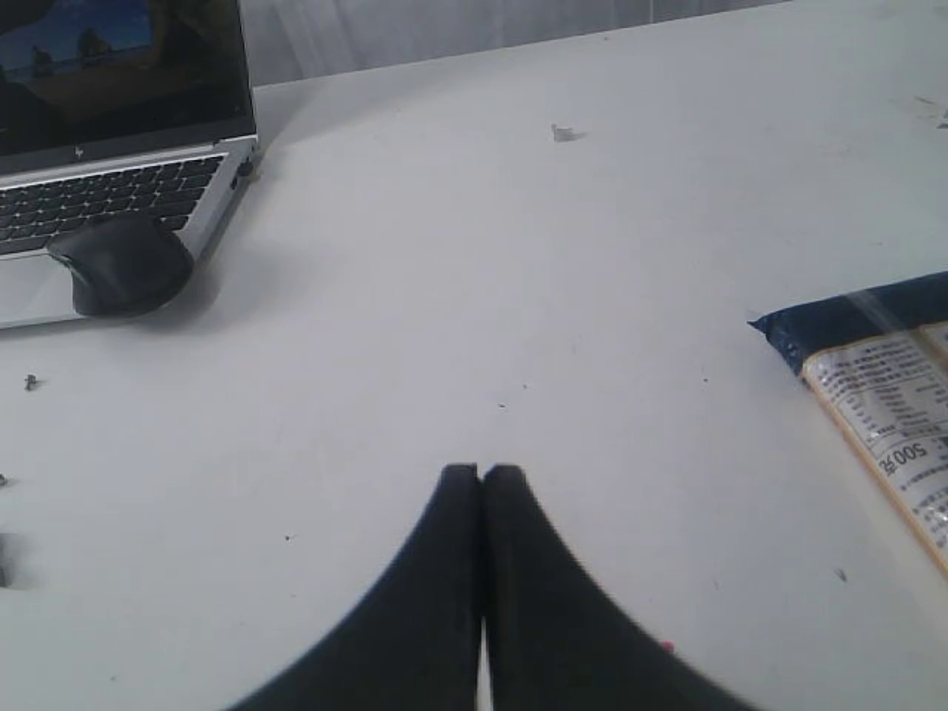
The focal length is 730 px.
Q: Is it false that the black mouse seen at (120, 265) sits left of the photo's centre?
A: no
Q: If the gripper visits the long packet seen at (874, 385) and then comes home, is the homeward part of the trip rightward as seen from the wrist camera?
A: no
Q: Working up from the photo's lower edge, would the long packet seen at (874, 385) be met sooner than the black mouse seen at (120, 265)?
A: yes
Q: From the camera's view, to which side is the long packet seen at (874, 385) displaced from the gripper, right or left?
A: right
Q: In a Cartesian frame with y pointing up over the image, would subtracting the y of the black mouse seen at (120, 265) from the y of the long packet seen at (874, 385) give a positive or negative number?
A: negative
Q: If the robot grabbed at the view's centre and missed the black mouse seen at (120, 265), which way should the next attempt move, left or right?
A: left
